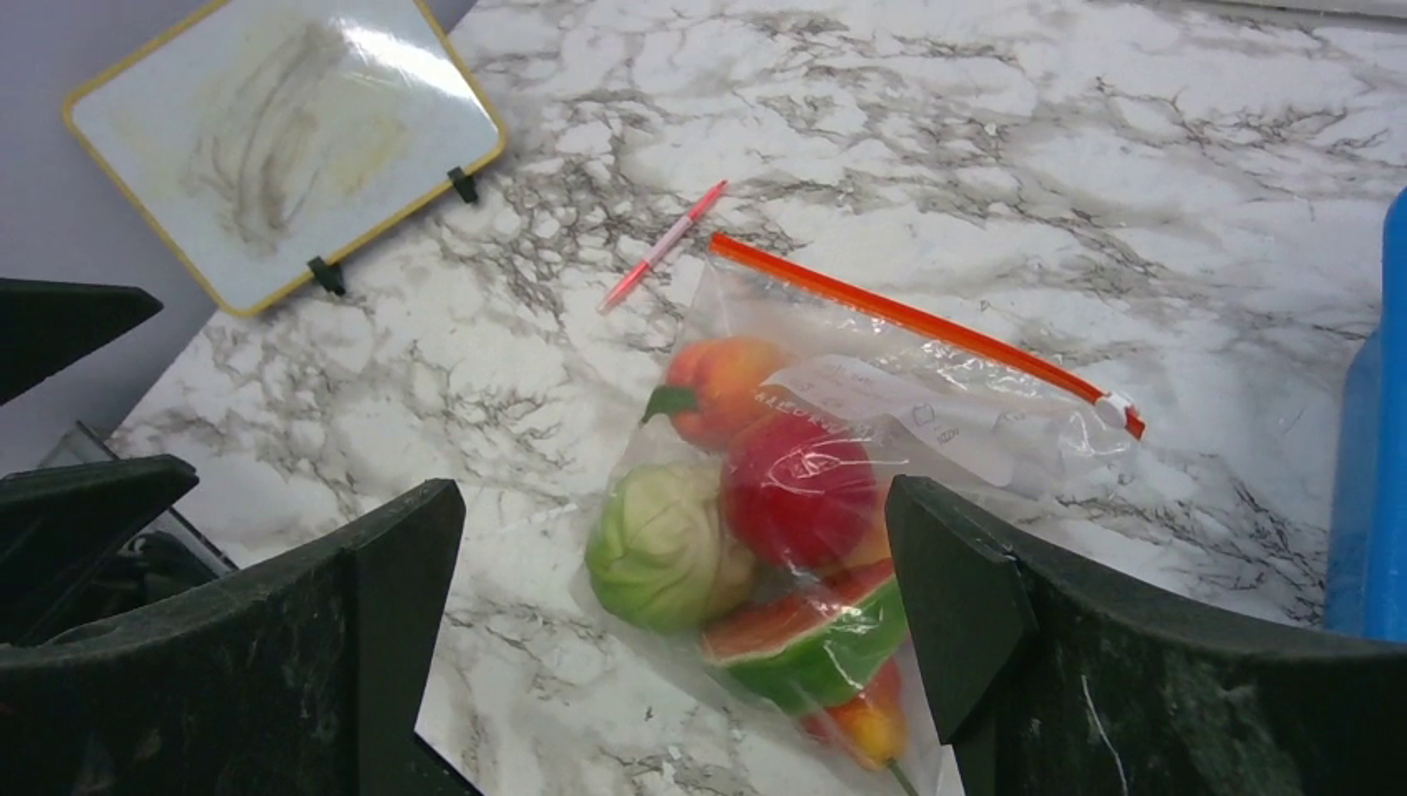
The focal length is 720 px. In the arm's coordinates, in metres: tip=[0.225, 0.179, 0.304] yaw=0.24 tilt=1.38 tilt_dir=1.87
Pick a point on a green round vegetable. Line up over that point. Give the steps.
Green round vegetable: pixel (671, 567)
Where the gripper would land: (814, 643)
Offset right in the picture ~ -0.070 m
Offset up in the picture ~ 0.043 m
Picture right, in the arm's axes = (cos(yaw), sin(yaw)) = (cos(0.24), sin(0.24)) = (0.971, 0.238)
Picture up, in the arm's axes = (-sin(yaw), cos(yaw)) = (-0.238, 0.971)
Move = offset right * picture right + offset up * picture up = -0.070 * (0.971, 0.238) + 0.043 * (-0.238, 0.971) = (-0.078, 0.025) m
Target = tip + move = (0.225, 0.179) + (-0.078, 0.025) = (0.147, 0.204) m
Distance to move = sqrt((-0.078)**2 + 0.025**2) = 0.082 m
Lined up to begin with (within 0.02 m)? 0.082 >= 0.02, so no
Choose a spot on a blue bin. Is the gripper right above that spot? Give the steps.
Blue bin: pixel (1364, 612)
Where the gripper would land: (814, 643)
Offset right in the picture ~ 0.195 m
Offset up in the picture ~ -0.003 m
Picture right, in the arm's axes = (cos(yaw), sin(yaw)) = (cos(0.24), sin(0.24)) = (0.971, 0.238)
Picture up, in the arm's axes = (-sin(yaw), cos(yaw)) = (-0.238, 0.971)
Move = offset right * picture right + offset up * picture up = 0.195 * (0.971, 0.238) + (-0.003) * (-0.238, 0.971) = (0.190, 0.043) m
Target = tip + move = (0.225, 0.179) + (0.190, 0.043) = (0.415, 0.222) m
Distance to move = sqrt(0.190**2 + 0.043**2) = 0.195 m
Lined up (within 0.02 m)? 0.195 >= 0.02, so no
